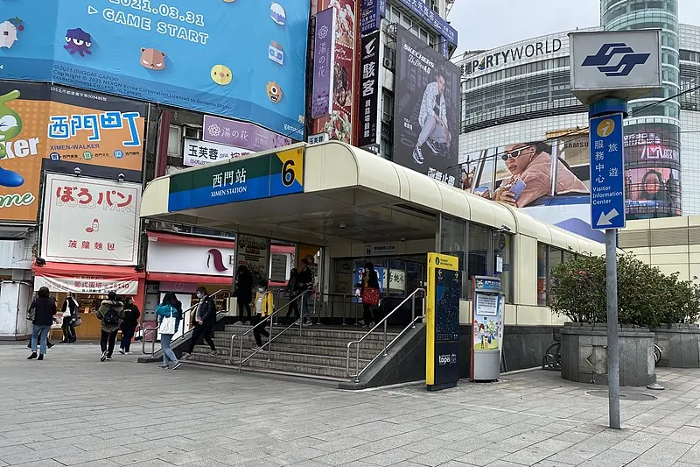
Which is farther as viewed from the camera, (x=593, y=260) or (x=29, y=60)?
(x=29, y=60)

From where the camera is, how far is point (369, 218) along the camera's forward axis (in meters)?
14.7

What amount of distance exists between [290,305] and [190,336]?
267 centimetres

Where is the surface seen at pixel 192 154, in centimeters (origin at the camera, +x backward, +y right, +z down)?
(-2577, -676, -339)

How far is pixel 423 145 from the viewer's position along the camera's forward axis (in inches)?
1640

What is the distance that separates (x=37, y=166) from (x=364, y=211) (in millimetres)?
14914

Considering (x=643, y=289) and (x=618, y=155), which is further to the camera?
(x=643, y=289)

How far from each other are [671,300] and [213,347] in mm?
11018

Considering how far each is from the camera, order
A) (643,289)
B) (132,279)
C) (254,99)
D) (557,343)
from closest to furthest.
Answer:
(643,289) → (557,343) → (132,279) → (254,99)

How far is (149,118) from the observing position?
2489 cm

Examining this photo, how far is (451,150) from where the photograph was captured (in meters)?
44.9

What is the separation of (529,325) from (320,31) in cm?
2268

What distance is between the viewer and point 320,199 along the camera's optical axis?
12375 mm

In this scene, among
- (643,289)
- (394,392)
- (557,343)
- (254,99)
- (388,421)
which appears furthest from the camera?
(254,99)

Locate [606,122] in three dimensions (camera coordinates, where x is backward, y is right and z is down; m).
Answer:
(-8.02, 3.44, -1.49)

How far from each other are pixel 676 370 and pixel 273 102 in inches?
837

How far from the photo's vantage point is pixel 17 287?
21.6 m

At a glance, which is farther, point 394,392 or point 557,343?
point 557,343

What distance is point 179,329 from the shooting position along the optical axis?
21.0 metres

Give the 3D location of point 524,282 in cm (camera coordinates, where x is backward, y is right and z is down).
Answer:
(-1577, 460, 129)

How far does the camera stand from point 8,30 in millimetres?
23297

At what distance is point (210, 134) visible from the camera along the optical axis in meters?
26.6

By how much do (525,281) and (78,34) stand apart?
2002cm
